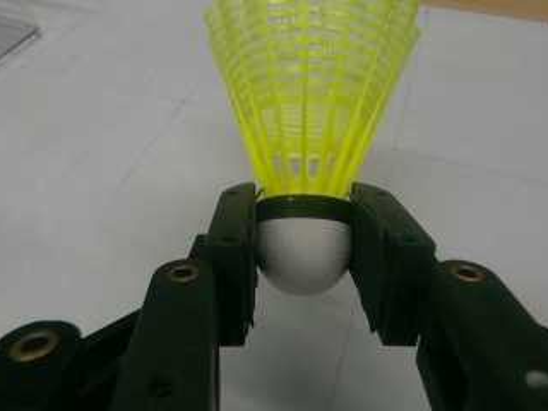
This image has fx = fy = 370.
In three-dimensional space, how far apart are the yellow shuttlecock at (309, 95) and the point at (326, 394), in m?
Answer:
0.097 meters
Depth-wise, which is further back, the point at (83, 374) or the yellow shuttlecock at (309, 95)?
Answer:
the yellow shuttlecock at (309, 95)
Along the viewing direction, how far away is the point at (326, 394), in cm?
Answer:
12.5 centimeters
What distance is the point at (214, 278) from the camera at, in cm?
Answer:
7.6 centimeters
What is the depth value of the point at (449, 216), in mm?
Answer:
165 millimeters
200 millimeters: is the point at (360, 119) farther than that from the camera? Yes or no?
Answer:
no
